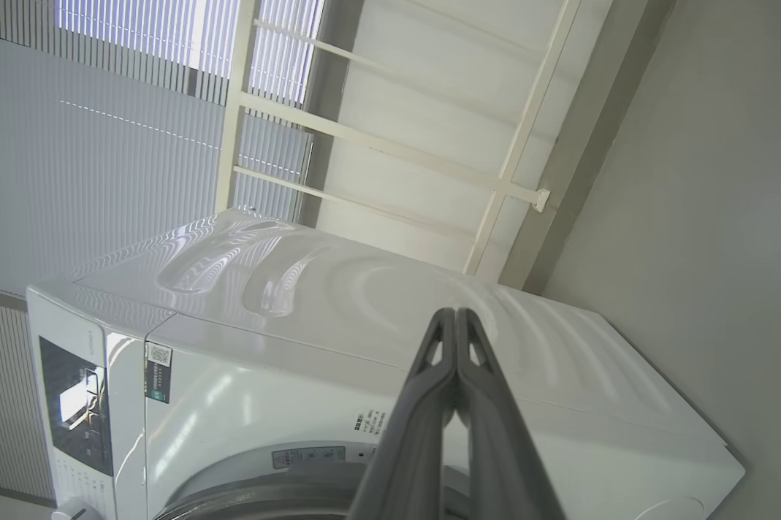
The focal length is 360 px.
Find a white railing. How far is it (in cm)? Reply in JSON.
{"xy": [499, 185], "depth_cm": 105.4}
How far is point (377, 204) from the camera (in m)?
1.134
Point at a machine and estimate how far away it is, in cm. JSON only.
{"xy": [229, 336], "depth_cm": 33.9}
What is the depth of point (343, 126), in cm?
97.5
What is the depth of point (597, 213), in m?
0.930
